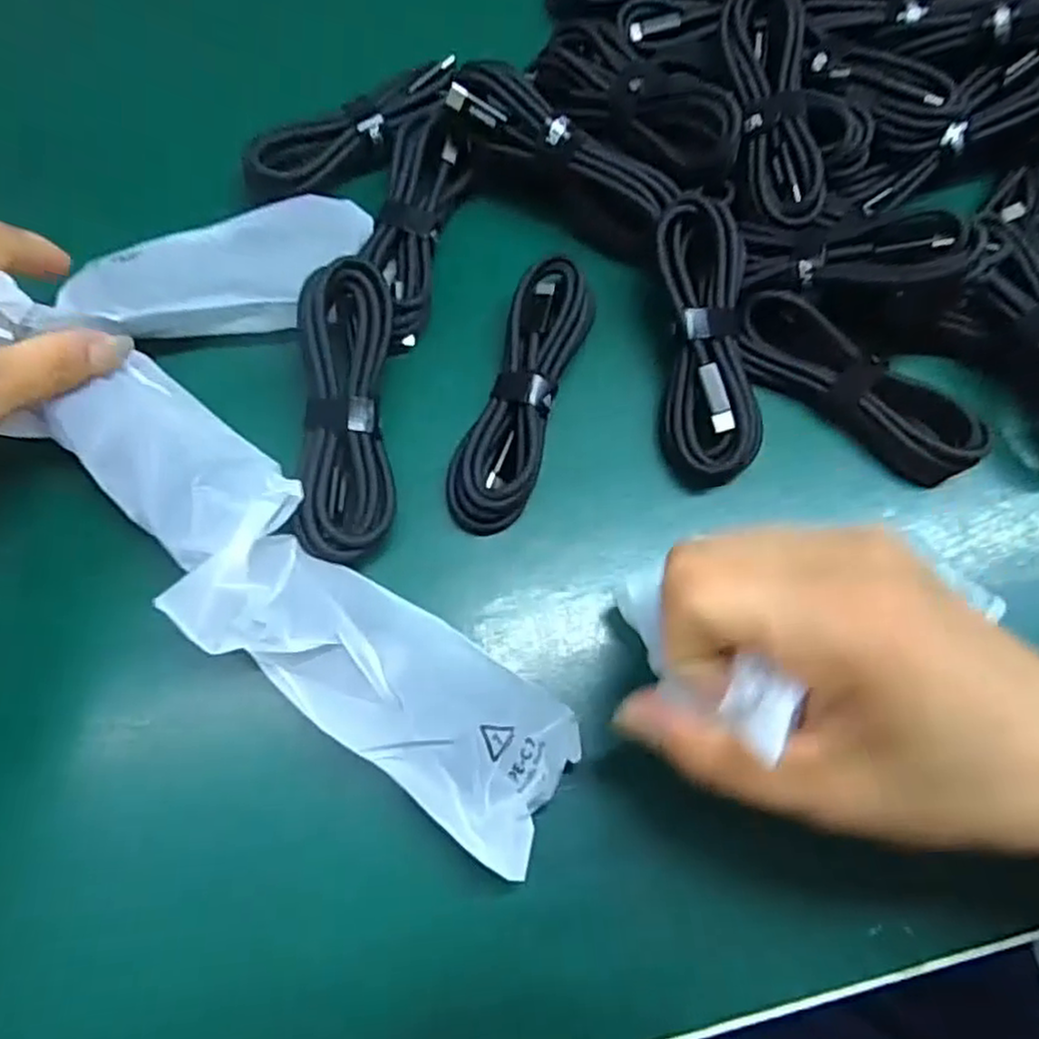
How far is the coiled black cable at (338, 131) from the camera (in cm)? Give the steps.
Edge pixels: (244, 181), (444, 94)
Actual size: about 9.7 cm
Size in pixels = sqrt((444 - 244)^2 + (181 - 94)^2) = 218 px
Focal length: about 710 px
Distance = focal length * actual size / size in pixels = 710 * 9.7 / 218 = 31.6 cm
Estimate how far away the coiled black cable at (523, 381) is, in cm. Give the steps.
Edge pixels: (573, 262), (469, 533)
Actual size: about 11.4 cm
Size in pixels = sqrt((573 - 469)^2 + (533 - 262)^2) = 290 px
Distance = focal length * actual size / size in pixels = 710 * 11.4 / 290 = 27.9 cm
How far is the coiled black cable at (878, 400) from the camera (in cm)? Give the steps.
Edge pixels: (739, 305), (973, 467)
Actual size: about 11.4 cm
Size in pixels = sqrt((973 - 739)^2 + (467 - 305)^2) = 285 px
Distance = focal length * actual size / size in pixels = 710 * 11.4 / 285 = 28.4 cm
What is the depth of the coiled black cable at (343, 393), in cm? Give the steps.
Edge pixels: (353, 257), (343, 566)
Actual size: about 11.4 cm
Size in pixels = sqrt((353 - 343)^2 + (566 - 257)^2) = 309 px
Distance = focal length * actual size / size in pixels = 710 * 11.4 / 309 = 26.2 cm
